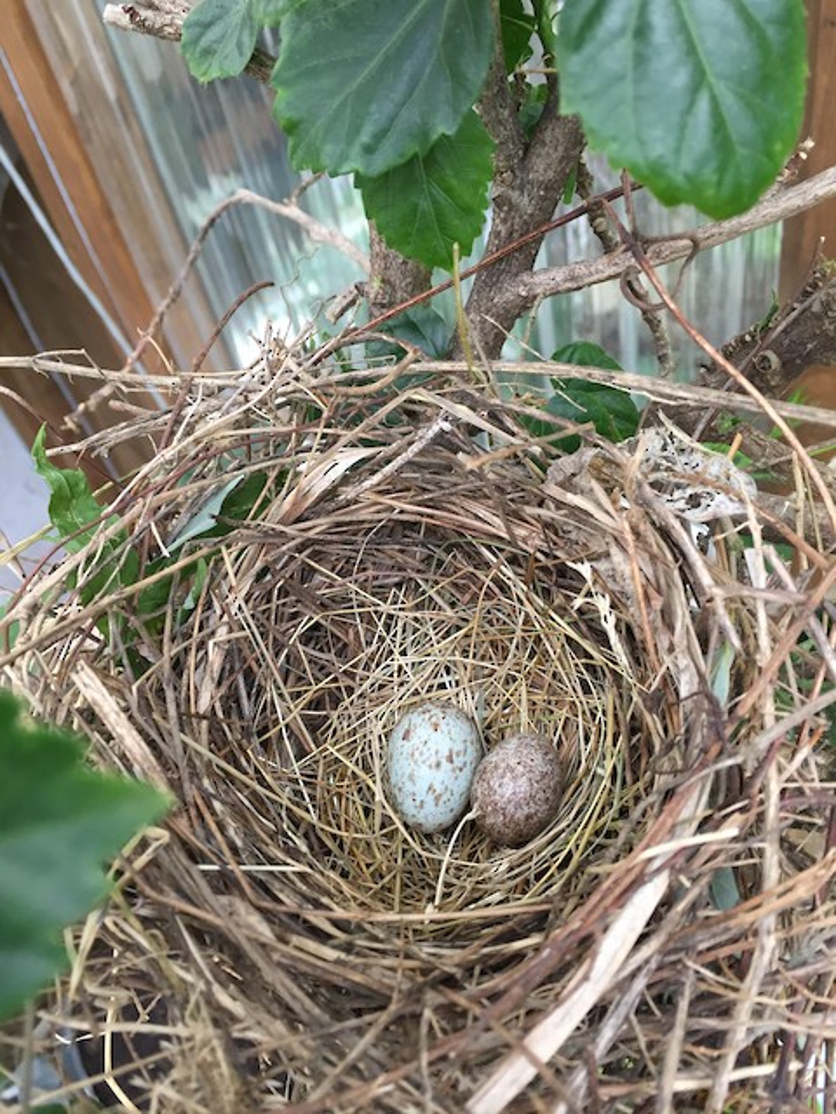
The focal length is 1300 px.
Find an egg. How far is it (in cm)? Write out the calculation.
Position in the image: (432, 765)
Opposite edges: (424, 831), (441, 704)
Size in pixels = √((441 - 424)² + (831 - 704)²) = 128 px
Actual size ≈ 2.5 cm
Distance from the camera = focal length · actual size / size in pixels = 1300 · 2.5 / 128 = 25.4 cm
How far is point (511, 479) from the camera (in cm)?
24.7
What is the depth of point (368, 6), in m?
0.20
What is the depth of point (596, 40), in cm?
17.8
